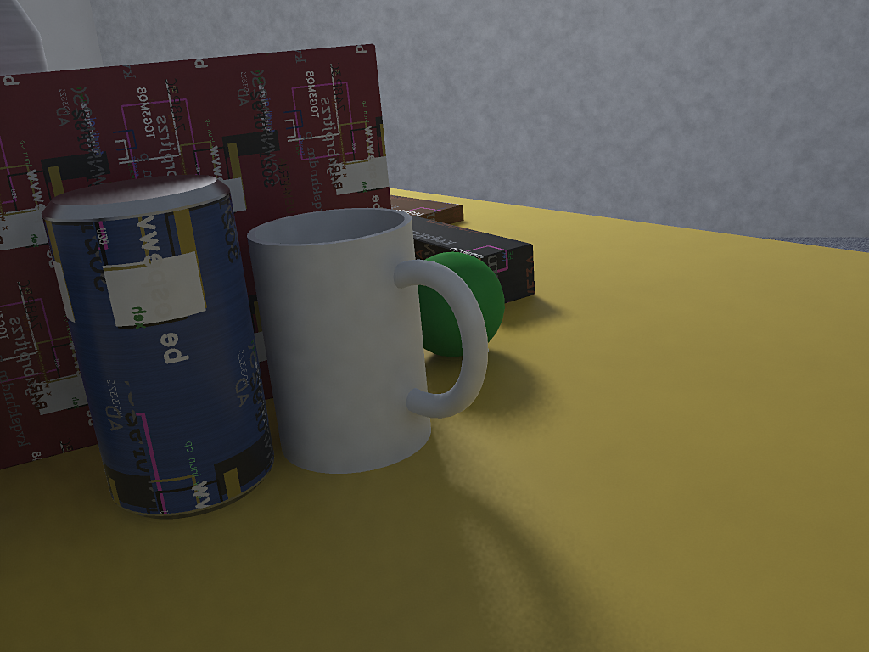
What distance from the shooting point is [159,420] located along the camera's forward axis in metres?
0.292

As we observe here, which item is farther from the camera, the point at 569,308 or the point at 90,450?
the point at 569,308

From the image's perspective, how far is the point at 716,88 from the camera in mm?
3462

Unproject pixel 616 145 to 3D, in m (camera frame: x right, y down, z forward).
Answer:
(0.828, -0.821, 3.676)

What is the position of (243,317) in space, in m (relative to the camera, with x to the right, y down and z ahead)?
(-0.073, -0.003, 0.308)

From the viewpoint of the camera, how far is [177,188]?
28.9 cm

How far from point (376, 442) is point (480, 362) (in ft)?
0.188

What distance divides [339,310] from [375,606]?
11.1 centimetres

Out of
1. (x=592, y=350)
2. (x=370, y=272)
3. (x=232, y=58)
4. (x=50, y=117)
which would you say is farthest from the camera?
(x=592, y=350)

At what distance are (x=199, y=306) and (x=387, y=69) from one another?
12.524ft

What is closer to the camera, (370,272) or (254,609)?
(254,609)

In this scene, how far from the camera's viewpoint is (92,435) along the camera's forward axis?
0.374 metres

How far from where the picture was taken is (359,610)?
25.0 centimetres

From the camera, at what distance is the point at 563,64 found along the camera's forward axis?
3628mm

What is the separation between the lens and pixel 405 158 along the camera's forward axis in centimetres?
402.3

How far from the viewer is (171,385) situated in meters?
0.288

